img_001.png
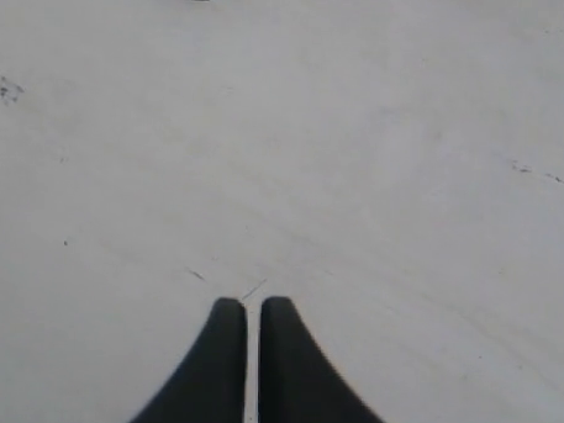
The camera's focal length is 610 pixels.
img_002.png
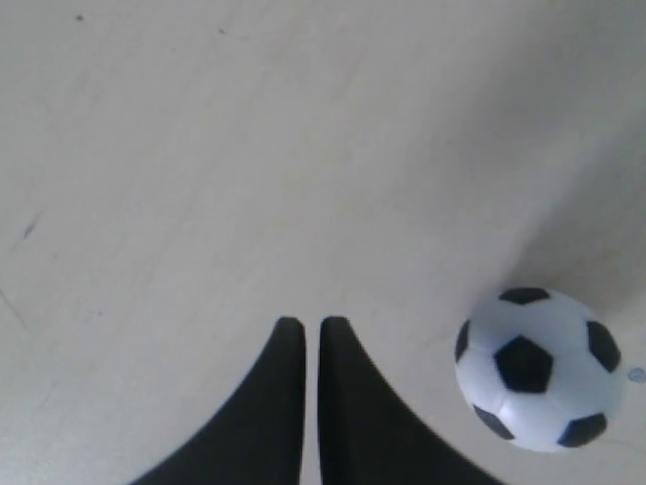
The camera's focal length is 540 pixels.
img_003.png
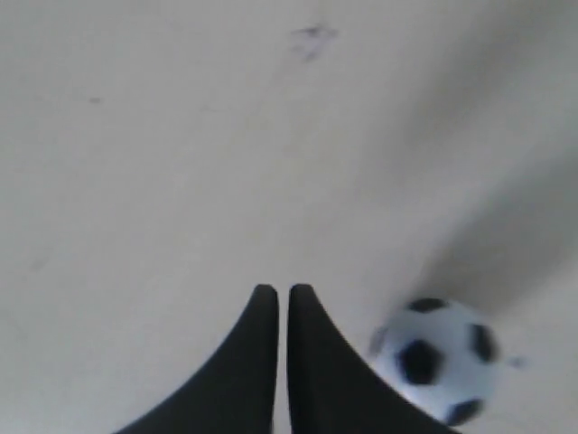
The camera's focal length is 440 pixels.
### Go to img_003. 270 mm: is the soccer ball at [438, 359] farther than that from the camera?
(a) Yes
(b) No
(b) No

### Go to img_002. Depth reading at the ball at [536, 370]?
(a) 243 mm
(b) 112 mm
(b) 112 mm

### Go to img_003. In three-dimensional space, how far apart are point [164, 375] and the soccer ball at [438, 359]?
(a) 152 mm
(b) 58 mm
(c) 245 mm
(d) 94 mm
(d) 94 mm

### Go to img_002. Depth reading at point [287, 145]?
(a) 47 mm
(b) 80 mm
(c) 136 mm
(c) 136 mm

